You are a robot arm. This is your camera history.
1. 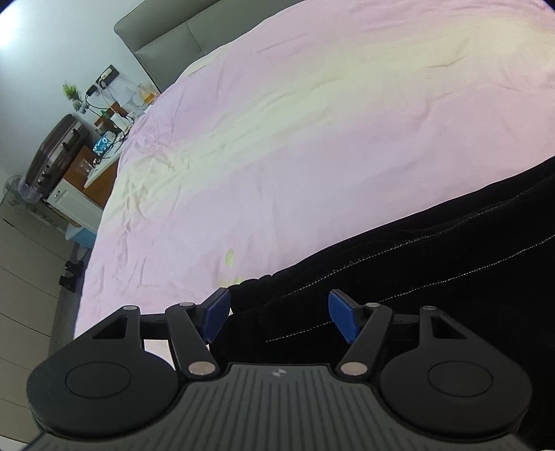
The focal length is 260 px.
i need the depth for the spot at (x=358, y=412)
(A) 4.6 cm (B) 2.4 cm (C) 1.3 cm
(A) 4.6 cm

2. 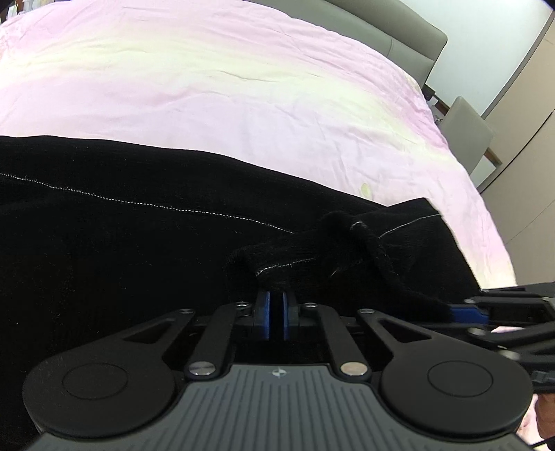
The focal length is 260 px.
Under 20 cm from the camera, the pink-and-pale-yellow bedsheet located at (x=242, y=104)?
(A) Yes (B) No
(B) No

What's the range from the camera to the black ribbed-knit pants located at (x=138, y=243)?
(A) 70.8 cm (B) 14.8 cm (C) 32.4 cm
(B) 14.8 cm

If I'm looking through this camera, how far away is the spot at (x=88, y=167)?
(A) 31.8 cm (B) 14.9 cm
(B) 14.9 cm

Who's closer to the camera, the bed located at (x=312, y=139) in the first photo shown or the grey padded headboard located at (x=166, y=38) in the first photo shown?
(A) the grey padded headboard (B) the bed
(B) the bed

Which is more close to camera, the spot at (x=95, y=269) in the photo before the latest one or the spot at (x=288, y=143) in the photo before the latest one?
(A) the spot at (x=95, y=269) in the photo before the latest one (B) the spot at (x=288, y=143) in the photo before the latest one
(B) the spot at (x=288, y=143) in the photo before the latest one

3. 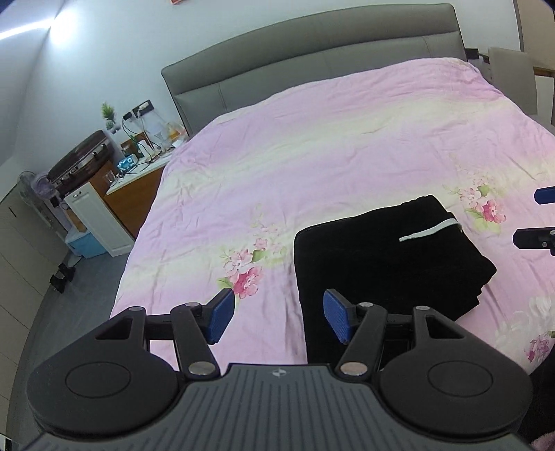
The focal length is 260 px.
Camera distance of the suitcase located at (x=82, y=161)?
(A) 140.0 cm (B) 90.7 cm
(A) 140.0 cm

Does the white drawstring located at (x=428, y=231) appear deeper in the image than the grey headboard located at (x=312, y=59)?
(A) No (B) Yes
(A) No

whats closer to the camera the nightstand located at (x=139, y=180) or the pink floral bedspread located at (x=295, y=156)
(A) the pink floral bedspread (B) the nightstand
(A) the pink floral bedspread

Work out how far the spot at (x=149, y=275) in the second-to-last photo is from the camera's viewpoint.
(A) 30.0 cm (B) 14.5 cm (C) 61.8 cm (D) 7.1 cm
(B) 14.5 cm

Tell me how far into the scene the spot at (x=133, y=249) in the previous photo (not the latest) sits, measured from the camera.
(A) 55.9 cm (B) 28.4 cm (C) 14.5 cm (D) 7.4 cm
(C) 14.5 cm

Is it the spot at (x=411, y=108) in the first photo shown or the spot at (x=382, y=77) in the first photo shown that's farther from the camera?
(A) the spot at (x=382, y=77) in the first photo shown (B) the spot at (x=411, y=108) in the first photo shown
(A) the spot at (x=382, y=77) in the first photo shown

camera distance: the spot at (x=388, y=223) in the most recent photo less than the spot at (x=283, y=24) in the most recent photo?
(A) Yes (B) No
(A) Yes

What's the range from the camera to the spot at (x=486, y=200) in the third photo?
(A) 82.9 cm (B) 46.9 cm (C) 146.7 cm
(B) 46.9 cm

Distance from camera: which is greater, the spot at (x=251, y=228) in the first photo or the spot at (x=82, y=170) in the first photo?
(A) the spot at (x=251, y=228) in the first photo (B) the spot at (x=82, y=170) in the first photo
(B) the spot at (x=82, y=170) in the first photo

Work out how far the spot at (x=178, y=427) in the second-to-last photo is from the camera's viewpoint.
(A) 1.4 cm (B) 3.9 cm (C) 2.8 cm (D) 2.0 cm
(B) 3.9 cm

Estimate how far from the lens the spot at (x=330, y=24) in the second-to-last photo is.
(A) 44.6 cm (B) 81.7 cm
(B) 81.7 cm

